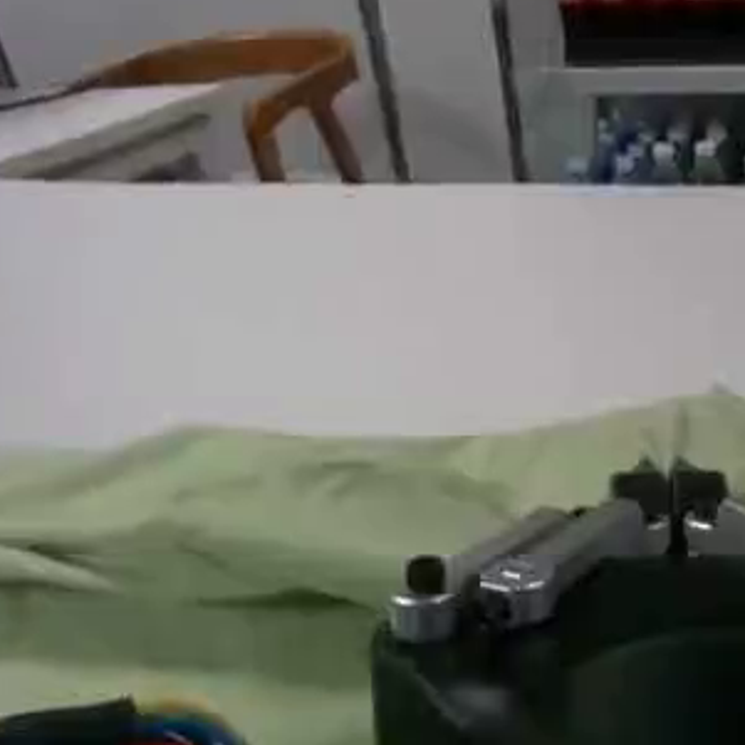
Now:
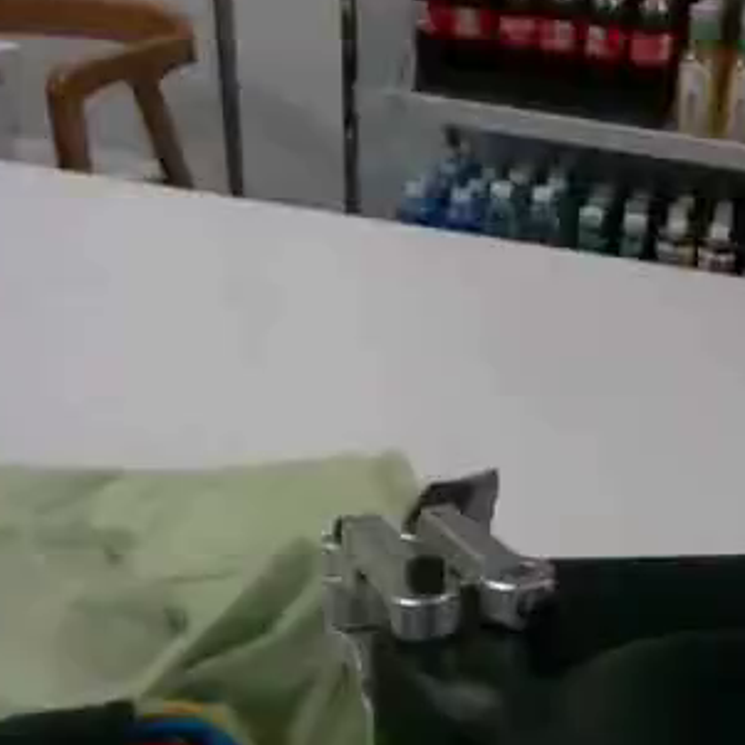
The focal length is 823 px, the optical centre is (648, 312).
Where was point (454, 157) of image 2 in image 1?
[609, 126]
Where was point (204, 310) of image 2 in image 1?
[441, 292]
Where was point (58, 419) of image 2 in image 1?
[343, 405]
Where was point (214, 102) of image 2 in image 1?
[376, 111]
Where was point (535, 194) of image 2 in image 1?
[697, 150]
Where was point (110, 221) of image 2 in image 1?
[337, 223]
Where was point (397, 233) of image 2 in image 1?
[598, 197]
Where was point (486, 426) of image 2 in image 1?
[743, 371]
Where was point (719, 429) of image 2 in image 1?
out of view
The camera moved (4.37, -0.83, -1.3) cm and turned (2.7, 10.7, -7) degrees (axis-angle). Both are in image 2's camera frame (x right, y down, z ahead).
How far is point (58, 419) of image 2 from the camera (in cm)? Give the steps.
Match in image 1: (343, 405)
Lens distortion: too large to triangulate
Depth by eye ≈ 34.5 cm
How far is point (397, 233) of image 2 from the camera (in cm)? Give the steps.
Match in image 1: (598, 197)
Lens distortion: small
With the camera's turn undone = (598, 197) rotated by (-2.7, -10.7, 7) degrees = (454, 219)
Shift in x = 454 - 397 = 57 px
Pixels from centre = 454 - 648 = -194 px
Depth = (focal length · move right - pixels from centre · move ahead) / shift = (823 · 4.37 - (-194) · (-1.3)) / 57 = (3596.51 - 252.2) / 57 = 3344.31 / 57 = 58.7 cm
